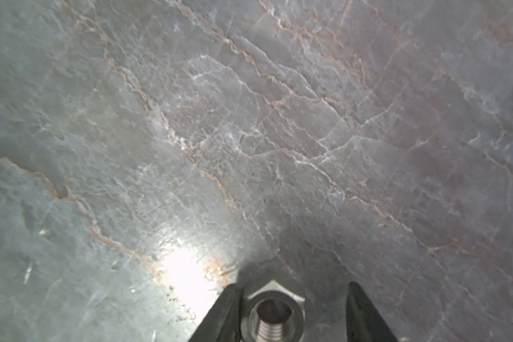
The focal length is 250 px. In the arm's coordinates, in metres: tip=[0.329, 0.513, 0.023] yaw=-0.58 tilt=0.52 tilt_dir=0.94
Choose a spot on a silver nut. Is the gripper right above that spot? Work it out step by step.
Silver nut: at (274, 322)
Going straight down, the gripper lands at: (295, 304)
Offset right in the image: about -0.008 m
Offset up in the image: about -0.009 m
Image right, in the arm's axes = (cos(yaw), sin(yaw)) = (cos(-0.58), sin(-0.58)) = (0.836, -0.548)
Image up, in the arm's axes = (-sin(yaw), cos(yaw)) = (0.548, 0.836)
Move = offset right * image right + offset up * image up = -0.008 * (0.836, -0.548) + (-0.009) * (0.548, 0.836) = (-0.012, -0.003) m
Goal = tip + move = (0.329, 0.513) + (-0.012, -0.003) = (0.317, 0.510) m
Distance to move = sqrt((-0.012)^2 + (-0.003)^2) = 0.012 m
Lined up (within 0.02 m)? 0.012 < 0.02, so yes
